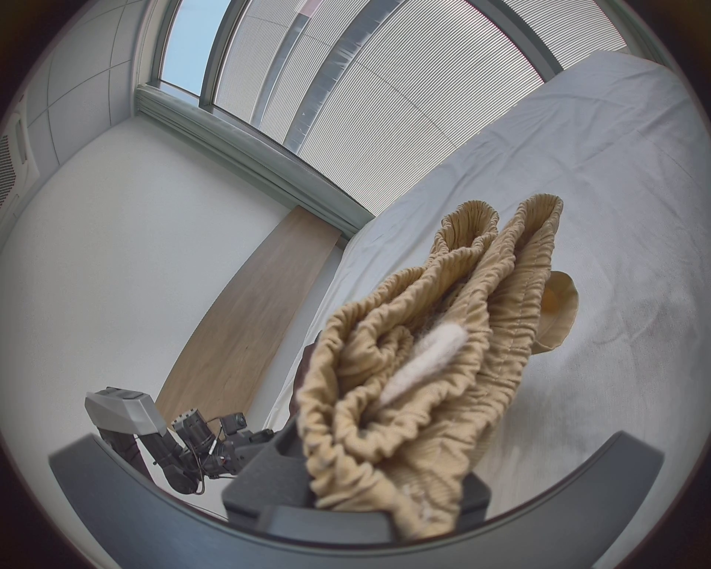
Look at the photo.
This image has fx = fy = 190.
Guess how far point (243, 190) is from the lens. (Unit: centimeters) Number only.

118.7

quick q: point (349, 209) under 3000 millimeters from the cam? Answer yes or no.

Yes

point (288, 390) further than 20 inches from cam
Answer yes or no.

Yes

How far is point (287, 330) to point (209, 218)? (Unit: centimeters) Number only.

85.8

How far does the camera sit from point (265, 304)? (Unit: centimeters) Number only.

95.1

